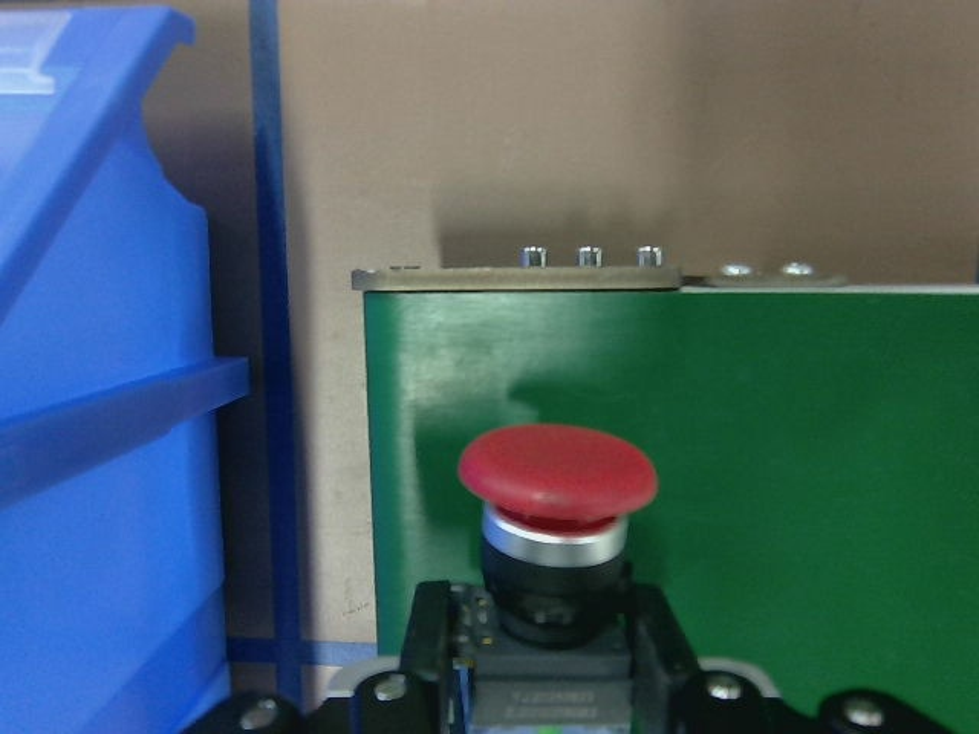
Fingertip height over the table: 95 mm
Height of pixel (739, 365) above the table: 68 mm
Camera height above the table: 245 mm
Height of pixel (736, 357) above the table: 69 mm
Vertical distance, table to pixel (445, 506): 70 mm
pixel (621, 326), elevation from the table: 69 mm
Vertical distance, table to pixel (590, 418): 69 mm
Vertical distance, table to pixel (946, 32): 0 mm
